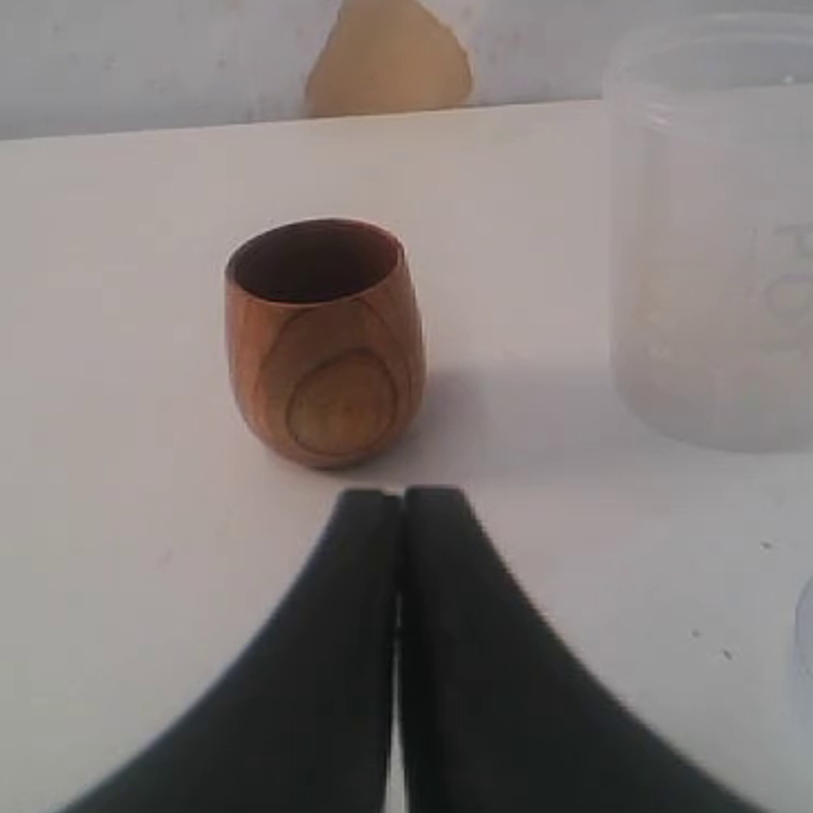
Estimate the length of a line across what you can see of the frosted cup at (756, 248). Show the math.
True size ~ 16.1 cm
Opposite edges: (756, 16), (756, 449)
Apparent size = 449 - 16 = 433 px
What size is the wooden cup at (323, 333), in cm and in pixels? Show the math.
True size ~ 9.2 cm
Opposite edges: (311, 220), (338, 465)
Apparent size = sqrt((338 - 311)**2 + (465 - 220)**2) = 246 px
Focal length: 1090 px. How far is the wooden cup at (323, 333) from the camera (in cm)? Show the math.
Depth = focal length * true size / apparent size = 1090 * 9.2 / 246 = 40.8 cm
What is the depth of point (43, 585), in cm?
36.7
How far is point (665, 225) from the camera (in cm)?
37.4
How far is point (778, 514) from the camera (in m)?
0.373
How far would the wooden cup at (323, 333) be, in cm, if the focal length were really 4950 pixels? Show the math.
Depth = focal length * true size / apparent size = 4950 * 9.2 / 246 = 185.1 cm
